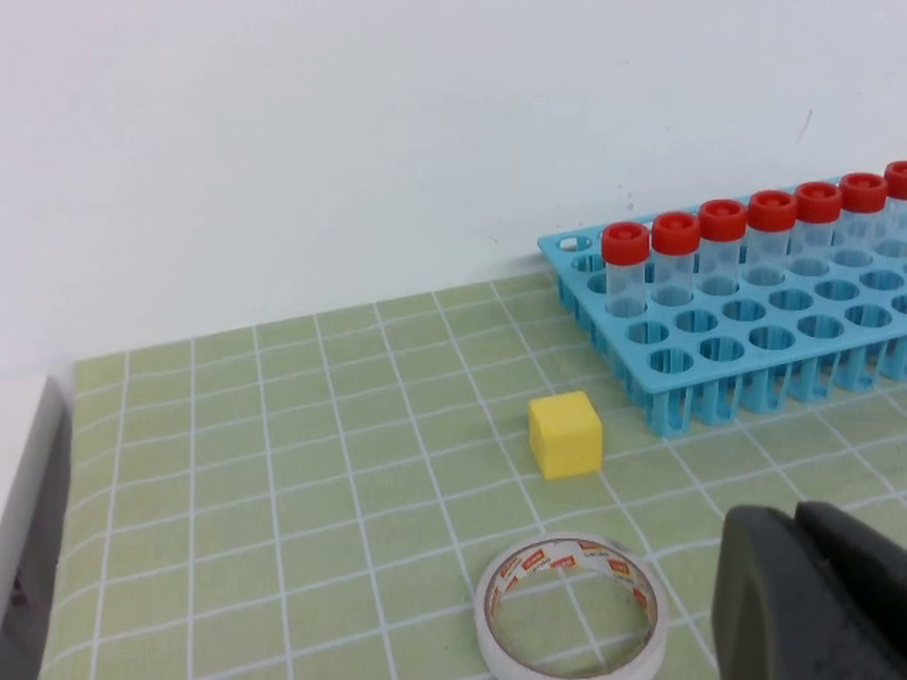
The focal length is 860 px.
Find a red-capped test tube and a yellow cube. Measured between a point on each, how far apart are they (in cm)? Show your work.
Red-capped test tube: pixel (675, 230), depth ≈ 55.2 cm
Yellow cube: pixel (564, 424), depth ≈ 51.8 cm
Offset in the image plane ≈ 14.3 cm
Depth offset = 55.2 - 51.8 = 3.4 cm
Distance = √(offset in the image plane² + depth offset²) = √(14.3² + 3.4²) = 14.7 cm
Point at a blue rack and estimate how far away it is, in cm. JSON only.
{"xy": [801, 336], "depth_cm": 54.5}
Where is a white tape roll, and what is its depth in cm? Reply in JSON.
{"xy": [553, 551], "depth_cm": 46.9}
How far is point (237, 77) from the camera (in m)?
0.599
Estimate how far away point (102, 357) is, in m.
0.703
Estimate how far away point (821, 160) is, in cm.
72.2
